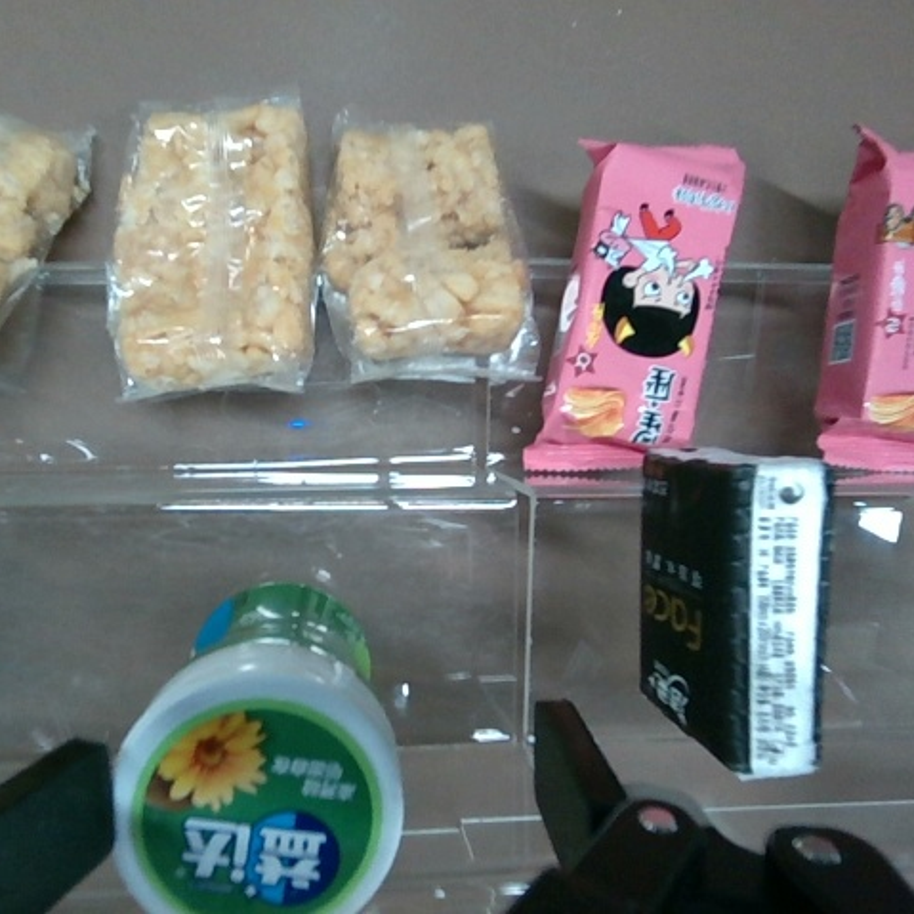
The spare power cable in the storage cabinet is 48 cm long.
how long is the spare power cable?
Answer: 48 cm
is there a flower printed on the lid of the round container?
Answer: Yes, a yellow one.
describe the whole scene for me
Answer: A black gripper reaches toward clear acrylic shelving holding packaged goods. Clear-wrapped puffed snack bars and pink snack packets sit along the back, with a green and white round container and a black and white box closer to the camera. The surface behind them is plain greyish brown.
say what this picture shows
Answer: A wrist camera view of snacks, a green-lidded container and a black box on clear plastic shelves, with black gripper fingers at the bottom edge.
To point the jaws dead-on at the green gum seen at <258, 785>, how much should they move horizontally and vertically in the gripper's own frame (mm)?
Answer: left by 11 mm, then down by 4 mm
